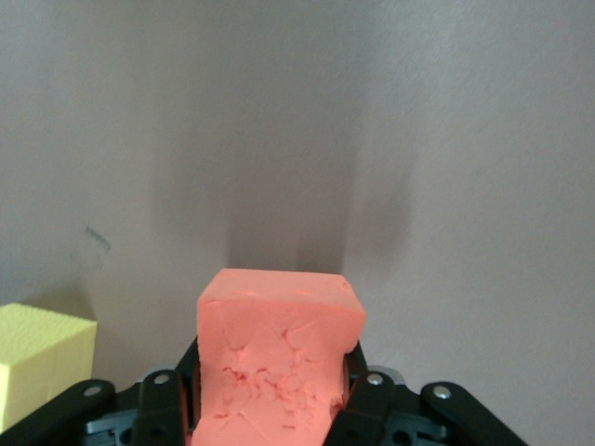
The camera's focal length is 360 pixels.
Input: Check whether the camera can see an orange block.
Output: yes
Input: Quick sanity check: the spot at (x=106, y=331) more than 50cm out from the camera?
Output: no
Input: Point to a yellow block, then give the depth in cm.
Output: (x=42, y=358), 18.4cm
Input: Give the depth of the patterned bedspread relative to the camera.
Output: I don't see a patterned bedspread.
